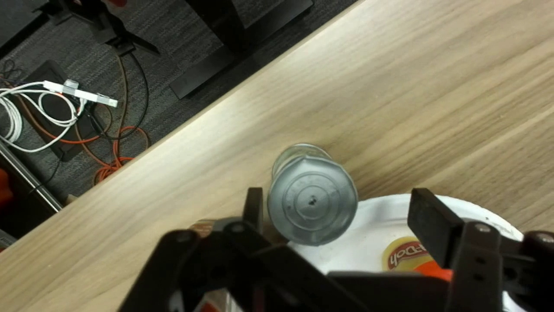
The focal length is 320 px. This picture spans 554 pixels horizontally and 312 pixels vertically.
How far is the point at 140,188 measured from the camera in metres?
0.221

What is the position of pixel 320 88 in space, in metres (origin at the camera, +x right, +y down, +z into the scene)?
(0.027, -0.046, 0.209)

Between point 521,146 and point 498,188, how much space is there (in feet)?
0.103

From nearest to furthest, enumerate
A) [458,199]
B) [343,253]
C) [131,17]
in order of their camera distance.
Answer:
1. [458,199]
2. [343,253]
3. [131,17]

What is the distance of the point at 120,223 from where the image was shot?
8.87 inches

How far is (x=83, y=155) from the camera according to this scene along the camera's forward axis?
1.317 meters

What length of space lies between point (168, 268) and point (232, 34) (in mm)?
893

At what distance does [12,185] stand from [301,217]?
1504 millimetres

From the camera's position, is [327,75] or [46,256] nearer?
[327,75]

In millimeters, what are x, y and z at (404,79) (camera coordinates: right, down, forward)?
(82, -51, 206)

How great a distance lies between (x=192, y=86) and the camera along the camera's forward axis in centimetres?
120.7

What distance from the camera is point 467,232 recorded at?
115mm

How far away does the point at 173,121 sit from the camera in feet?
4.208

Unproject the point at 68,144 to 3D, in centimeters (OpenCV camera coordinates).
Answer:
(-86.6, -5.4, 131.0)

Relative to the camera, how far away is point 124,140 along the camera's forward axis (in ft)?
4.275

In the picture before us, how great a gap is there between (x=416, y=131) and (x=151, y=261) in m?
0.180

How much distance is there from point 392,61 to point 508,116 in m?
0.085

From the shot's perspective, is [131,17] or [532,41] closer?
[532,41]

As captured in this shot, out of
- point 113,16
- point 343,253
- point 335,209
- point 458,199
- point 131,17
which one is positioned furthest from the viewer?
point 131,17

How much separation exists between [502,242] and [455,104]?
117 mm

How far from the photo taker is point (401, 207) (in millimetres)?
196

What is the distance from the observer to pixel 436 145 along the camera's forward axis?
212mm

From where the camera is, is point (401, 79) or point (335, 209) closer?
point (335, 209)
